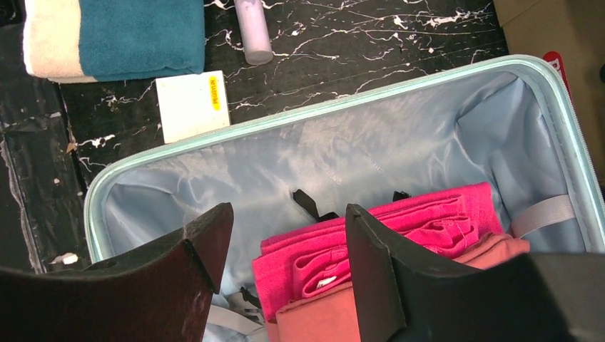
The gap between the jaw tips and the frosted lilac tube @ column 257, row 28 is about 27.0 cm.
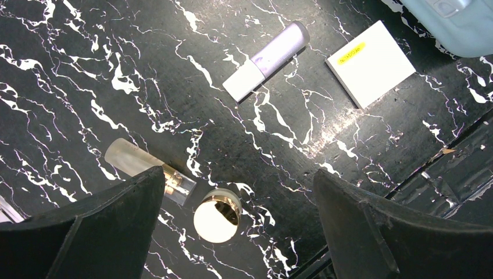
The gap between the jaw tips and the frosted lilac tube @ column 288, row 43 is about 20.4 cm.
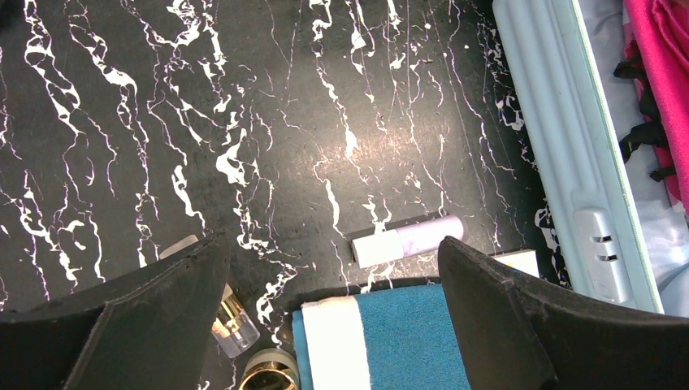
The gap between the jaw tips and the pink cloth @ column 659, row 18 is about 39.0 cm.
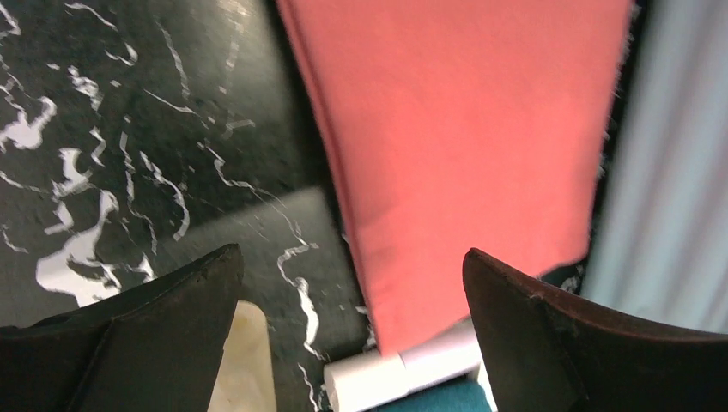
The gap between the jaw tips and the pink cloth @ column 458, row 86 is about 8.6 cm.
